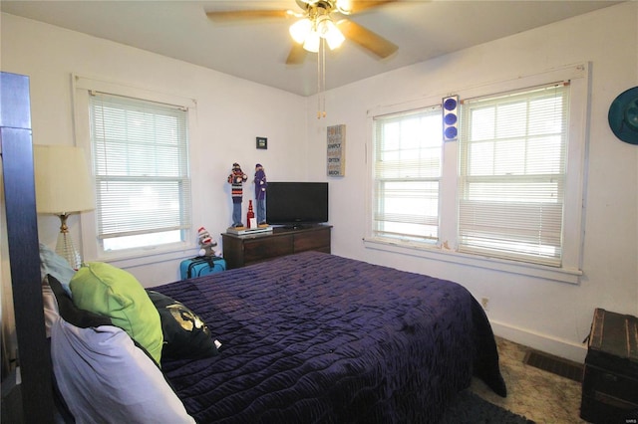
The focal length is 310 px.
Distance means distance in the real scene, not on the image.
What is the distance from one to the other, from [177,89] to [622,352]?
4.00 m

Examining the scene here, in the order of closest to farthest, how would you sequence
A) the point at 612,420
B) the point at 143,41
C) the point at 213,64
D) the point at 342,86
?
1. the point at 612,420
2. the point at 143,41
3. the point at 213,64
4. the point at 342,86

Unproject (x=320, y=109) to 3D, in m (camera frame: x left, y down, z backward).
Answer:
(-0.02, -1.39, -4.16)

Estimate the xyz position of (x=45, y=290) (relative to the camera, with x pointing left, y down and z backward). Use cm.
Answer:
(111, 32, -124)

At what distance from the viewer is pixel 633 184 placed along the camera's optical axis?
83.8 inches

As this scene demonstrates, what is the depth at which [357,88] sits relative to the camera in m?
3.73

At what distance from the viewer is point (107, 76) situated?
2.68 m

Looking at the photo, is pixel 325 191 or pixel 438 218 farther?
pixel 325 191

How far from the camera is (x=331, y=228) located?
414cm

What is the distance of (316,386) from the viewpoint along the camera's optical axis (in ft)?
3.57

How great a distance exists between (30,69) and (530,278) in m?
4.36

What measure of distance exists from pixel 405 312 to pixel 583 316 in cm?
177

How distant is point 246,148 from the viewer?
3.74m

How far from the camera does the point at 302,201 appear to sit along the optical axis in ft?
13.0

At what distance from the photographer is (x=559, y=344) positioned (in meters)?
2.46

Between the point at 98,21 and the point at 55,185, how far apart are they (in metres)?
1.35

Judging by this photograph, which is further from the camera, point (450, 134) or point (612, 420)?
point (450, 134)

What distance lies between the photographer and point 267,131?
394cm

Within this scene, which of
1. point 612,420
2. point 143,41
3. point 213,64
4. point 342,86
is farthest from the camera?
point 342,86

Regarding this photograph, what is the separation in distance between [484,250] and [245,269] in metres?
2.18

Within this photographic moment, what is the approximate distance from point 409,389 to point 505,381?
122cm

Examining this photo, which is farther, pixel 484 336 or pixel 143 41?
pixel 143 41

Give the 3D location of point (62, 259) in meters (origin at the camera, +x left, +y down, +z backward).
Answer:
(1.38, 0.25, -1.64)
